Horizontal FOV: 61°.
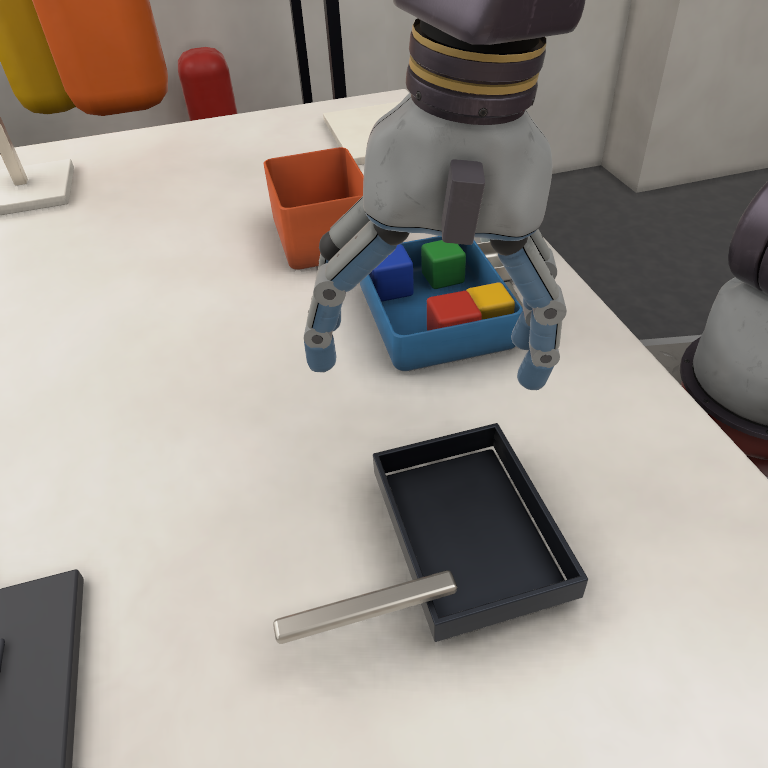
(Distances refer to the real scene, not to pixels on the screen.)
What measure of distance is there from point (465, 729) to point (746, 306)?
488mm

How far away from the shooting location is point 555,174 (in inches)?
99.38

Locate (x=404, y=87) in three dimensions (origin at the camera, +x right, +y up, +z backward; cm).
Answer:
(6.7, 97.6, -215.7)

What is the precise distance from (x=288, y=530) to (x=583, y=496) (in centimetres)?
21.5

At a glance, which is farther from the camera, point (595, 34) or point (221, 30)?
point (595, 34)

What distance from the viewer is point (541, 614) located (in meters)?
0.413

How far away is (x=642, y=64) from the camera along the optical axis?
2.195m

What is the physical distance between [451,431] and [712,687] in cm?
24.6

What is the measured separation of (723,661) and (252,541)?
30.7 centimetres

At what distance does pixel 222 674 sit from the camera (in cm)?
39.5

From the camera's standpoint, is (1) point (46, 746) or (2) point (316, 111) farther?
(2) point (316, 111)

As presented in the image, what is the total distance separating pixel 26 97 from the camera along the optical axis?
149.1 cm

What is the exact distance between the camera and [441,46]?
0.882 ft

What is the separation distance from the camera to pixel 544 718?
0.367 meters

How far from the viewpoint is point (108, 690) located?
1.282ft

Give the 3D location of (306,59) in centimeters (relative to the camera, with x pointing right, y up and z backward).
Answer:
(-21.4, 89.6, -180.9)

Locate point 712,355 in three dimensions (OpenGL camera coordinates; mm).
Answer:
(332, 29, -662)

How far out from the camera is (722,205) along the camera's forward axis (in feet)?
7.508

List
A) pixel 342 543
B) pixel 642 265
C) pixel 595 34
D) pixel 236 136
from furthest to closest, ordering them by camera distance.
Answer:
pixel 595 34, pixel 642 265, pixel 236 136, pixel 342 543

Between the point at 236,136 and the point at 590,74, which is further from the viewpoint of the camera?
the point at 590,74

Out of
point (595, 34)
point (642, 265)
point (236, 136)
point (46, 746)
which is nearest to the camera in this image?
point (46, 746)

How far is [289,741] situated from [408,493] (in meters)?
0.177

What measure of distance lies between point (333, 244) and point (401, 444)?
0.655ft
